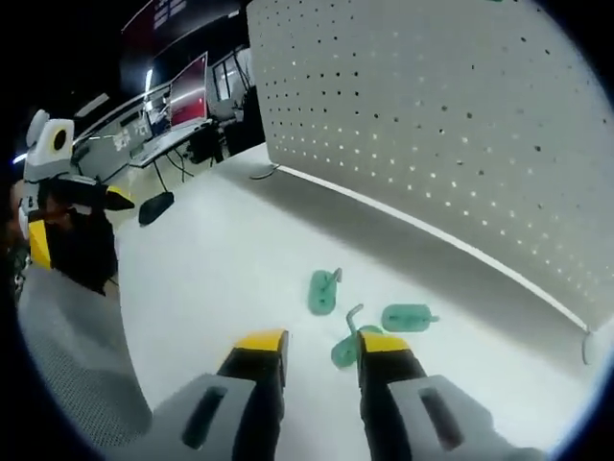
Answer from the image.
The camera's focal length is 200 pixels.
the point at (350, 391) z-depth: 12.1 cm
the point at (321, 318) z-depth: 17.0 cm
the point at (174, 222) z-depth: 30.2 cm
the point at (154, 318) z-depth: 16.6 cm
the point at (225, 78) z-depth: 382.2 cm
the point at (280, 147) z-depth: 35.1 cm
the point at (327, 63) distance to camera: 18.5 cm
